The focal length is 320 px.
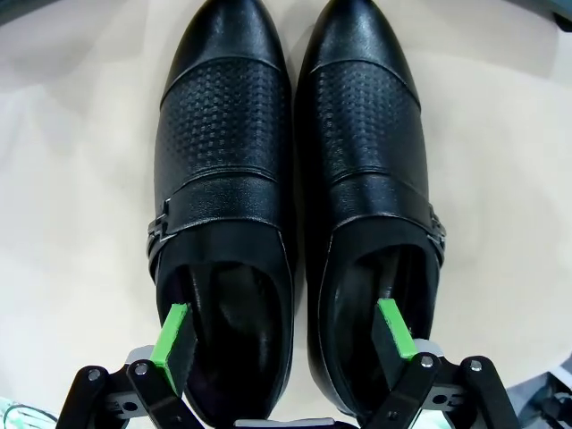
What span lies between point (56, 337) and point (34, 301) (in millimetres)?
38

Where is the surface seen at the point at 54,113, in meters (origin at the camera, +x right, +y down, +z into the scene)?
(-0.184, -0.085, 0.201)

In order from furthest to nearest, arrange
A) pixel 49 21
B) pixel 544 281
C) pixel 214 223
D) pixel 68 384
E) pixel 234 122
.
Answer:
pixel 544 281 → pixel 68 384 → pixel 49 21 → pixel 234 122 → pixel 214 223

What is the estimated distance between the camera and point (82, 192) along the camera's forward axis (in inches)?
8.39

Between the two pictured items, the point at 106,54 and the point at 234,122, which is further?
the point at 106,54

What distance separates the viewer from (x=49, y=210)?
0.212 m

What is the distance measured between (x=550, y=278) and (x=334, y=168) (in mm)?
291

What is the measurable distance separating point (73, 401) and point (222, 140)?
12.9cm

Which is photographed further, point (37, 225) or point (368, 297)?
point (37, 225)

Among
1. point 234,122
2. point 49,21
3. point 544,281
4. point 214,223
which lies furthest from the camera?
point 544,281

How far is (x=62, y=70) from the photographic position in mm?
196

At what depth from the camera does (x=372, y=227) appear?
136mm

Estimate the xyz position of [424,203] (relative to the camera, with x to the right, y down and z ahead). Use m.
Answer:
(0.070, -0.008, 0.153)

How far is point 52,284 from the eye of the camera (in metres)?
0.221

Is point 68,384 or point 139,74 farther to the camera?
point 68,384

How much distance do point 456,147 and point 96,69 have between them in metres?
0.287

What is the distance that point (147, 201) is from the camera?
0.716 ft

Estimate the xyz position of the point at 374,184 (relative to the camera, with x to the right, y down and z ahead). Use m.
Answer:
(0.041, -0.016, 0.146)

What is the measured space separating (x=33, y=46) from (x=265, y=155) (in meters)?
0.243

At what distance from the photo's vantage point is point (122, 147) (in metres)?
0.211

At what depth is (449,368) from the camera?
0.098 metres

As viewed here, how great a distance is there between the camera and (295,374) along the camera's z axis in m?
0.246

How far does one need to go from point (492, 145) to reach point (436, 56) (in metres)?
0.087
